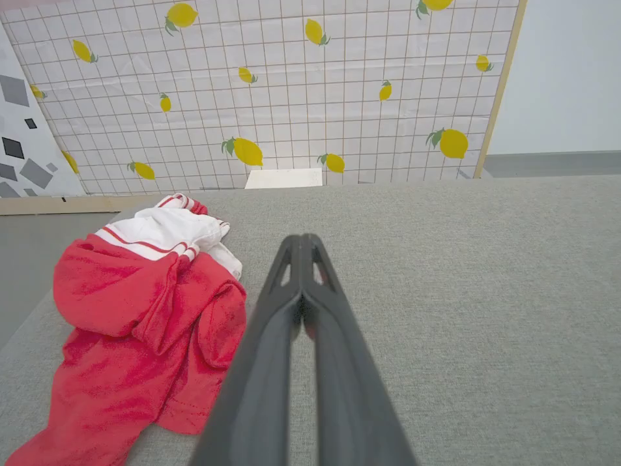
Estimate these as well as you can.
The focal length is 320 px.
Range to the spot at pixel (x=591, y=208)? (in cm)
37.4 cm
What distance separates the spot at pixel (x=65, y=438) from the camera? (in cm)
18.0 cm
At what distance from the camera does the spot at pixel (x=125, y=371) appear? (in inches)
8.5 in
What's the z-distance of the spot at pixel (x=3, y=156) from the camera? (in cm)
93.2 cm
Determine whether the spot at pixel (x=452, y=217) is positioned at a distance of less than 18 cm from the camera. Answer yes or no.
no
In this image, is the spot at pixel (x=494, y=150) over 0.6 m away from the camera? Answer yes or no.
yes
